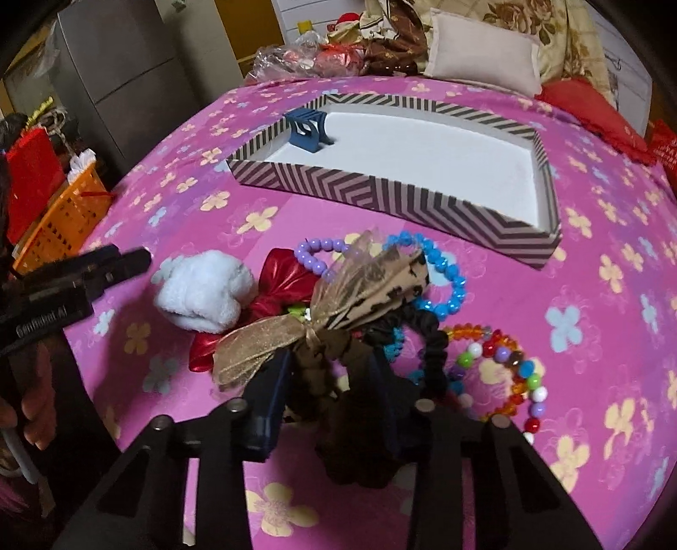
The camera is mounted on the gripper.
What's the z-distance of pixel (522,240) from the camera? Give it in cm. A rough figure will do. Just the number.
14
For this image, is the camera closer to pixel (118,193) or not, when compared with pixel (210,243)?
Nope
What's the as-the-crow-flies distance from pixel (121,166) to pixel (210,243)? Give it in cm. A rough figure will do. Just the number.
122
How far into the scene is pixel (309,345), counting from the camera? Give it in cm. A rough figure will do. Just the number.
12
Less than 20 centimetres from the camera: is that where pixel (511,408) is?
Yep
distance camera pixel (121,166)
Give it in cm. A rough figure will do. Just the number.
86
